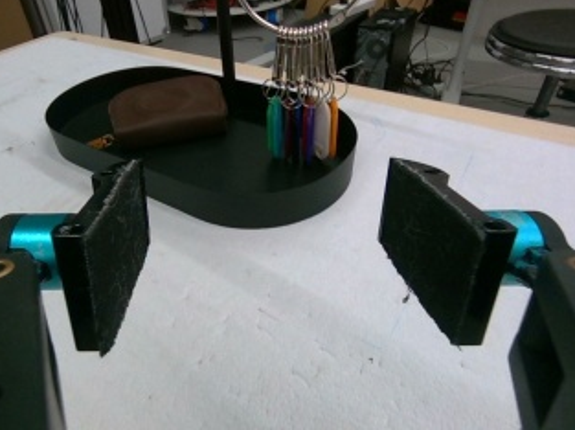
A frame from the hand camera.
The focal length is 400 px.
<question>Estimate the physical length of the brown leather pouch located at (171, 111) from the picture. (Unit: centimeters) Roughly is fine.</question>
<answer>10 cm</answer>
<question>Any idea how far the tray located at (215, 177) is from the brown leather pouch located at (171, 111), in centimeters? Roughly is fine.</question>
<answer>8 cm</answer>
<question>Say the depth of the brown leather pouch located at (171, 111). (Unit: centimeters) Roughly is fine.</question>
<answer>35 cm</answer>
